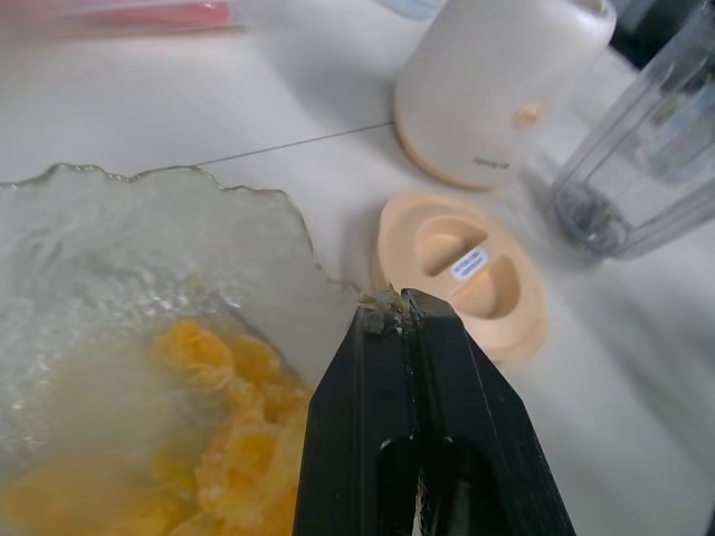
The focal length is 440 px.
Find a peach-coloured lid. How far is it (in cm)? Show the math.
Position in the image: (440, 248)
Edge pixels: (381, 219), (546, 323)
Size in pixels = √((546 - 381)² + (323 - 219)²) = 195 px
Real size ≈ 13.7 cm
Distance from the camera = focal length · real size / size in pixels = 440 · 13.7 / 195 = 30.9 cm
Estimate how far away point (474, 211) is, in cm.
33.6
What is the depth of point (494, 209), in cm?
38.9
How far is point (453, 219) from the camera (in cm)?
32.1
